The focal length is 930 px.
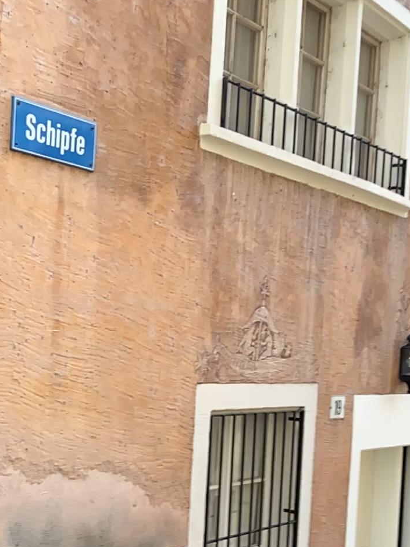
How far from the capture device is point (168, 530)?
4712 millimetres

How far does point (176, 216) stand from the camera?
4.73 metres

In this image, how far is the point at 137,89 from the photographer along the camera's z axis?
4467mm

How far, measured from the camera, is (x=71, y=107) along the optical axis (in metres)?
4.10

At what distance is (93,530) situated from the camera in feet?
13.9

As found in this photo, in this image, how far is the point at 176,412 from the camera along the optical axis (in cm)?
476

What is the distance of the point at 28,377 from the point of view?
3.87 metres

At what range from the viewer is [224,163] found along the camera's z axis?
5078 millimetres

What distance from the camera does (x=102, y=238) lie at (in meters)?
4.26
